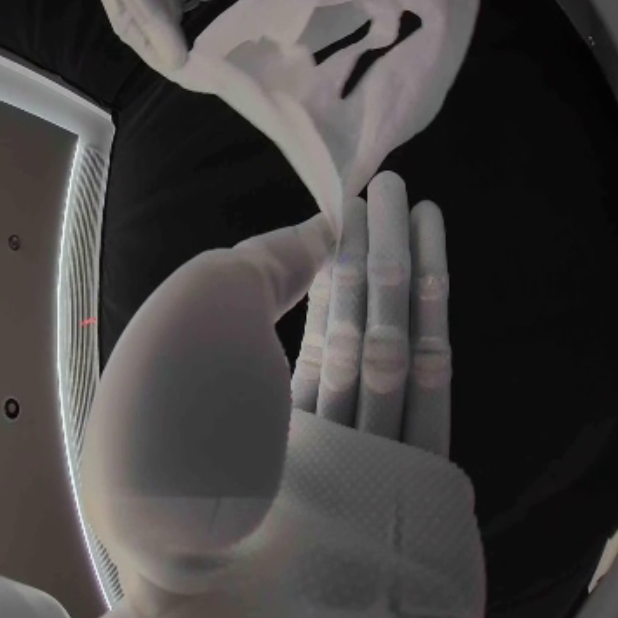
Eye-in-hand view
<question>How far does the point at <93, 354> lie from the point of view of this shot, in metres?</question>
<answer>Roughly 0.927 metres from the viewpoint.</answer>
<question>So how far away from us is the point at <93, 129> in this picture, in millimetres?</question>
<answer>I'd say 848 millimetres.</answer>
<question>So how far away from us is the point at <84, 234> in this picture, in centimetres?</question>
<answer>Looks like 88.2 centimetres.</answer>
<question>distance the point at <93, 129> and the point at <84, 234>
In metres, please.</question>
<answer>Around 0.536 metres, point to point.</answer>
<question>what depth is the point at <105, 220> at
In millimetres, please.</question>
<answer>It's 983 millimetres away.</answer>
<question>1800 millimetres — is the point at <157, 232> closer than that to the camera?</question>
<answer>Yes.</answer>
